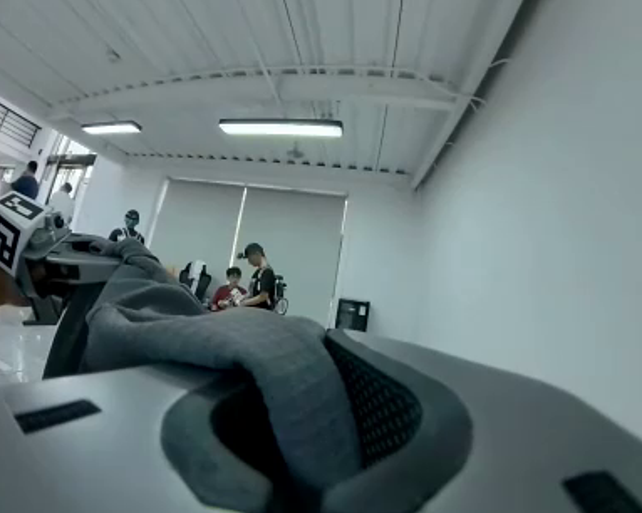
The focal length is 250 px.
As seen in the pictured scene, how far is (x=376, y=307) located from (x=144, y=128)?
13.963 feet

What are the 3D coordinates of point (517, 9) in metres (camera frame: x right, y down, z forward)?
(0.998, -1.180, 0.672)

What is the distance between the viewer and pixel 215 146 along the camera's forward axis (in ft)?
11.330

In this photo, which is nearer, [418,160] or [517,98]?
[517,98]

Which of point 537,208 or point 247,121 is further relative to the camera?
point 247,121

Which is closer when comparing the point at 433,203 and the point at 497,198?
the point at 497,198

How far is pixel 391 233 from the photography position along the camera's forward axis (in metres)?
3.530

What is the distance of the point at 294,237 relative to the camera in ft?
12.629

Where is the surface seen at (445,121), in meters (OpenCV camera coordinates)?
(1.084, -1.135, 1.834)

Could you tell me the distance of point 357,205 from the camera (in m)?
3.657

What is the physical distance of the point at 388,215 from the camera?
3565 mm

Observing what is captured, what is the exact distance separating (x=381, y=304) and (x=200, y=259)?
2939 millimetres

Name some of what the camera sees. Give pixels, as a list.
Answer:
- cloth [300, 383]

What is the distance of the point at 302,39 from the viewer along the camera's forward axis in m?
1.391

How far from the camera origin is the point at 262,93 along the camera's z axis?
1.821 m

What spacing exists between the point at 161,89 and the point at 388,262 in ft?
11.395

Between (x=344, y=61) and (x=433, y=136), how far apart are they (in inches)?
49.17

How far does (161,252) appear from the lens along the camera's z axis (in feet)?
13.579
